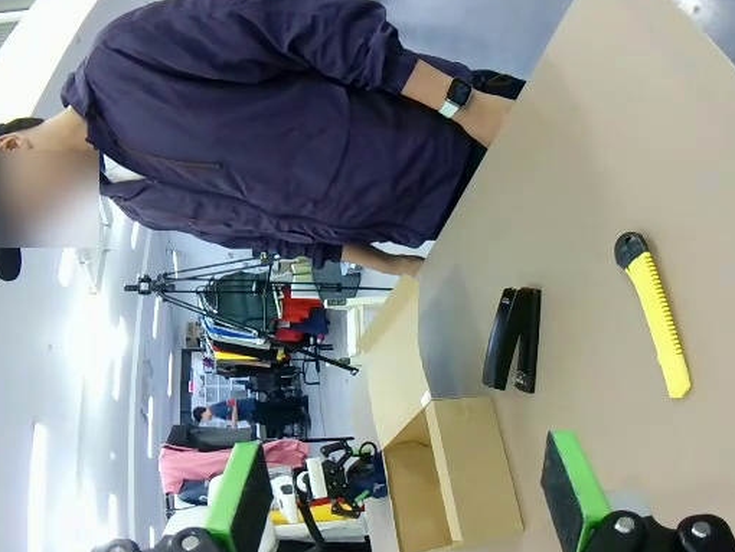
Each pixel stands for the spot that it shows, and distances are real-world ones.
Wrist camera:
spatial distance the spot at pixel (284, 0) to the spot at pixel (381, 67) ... 16.0 cm
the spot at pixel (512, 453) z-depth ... 59.7 cm
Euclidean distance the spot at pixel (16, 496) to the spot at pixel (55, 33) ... 298.3 cm
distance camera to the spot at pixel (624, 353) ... 42.3 cm
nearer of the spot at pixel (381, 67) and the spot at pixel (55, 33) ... the spot at pixel (381, 67)
